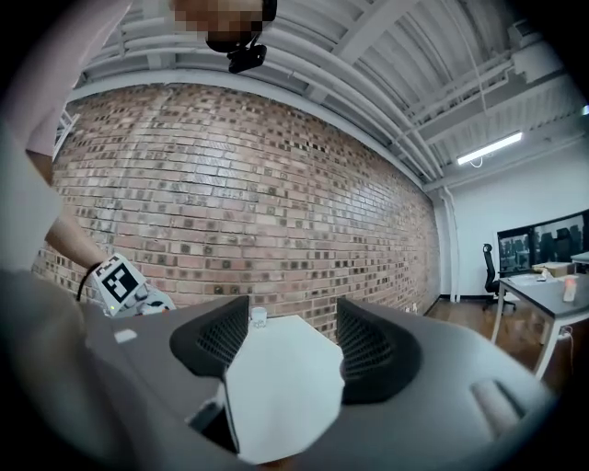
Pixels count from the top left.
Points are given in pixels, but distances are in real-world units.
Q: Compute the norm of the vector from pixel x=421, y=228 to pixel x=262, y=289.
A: around 254.8 cm
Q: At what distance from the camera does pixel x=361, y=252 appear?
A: around 102.7 cm
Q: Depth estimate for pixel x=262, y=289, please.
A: around 67.9 cm
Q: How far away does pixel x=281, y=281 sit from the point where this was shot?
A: around 72.8 cm
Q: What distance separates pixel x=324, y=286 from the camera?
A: around 83.9 cm
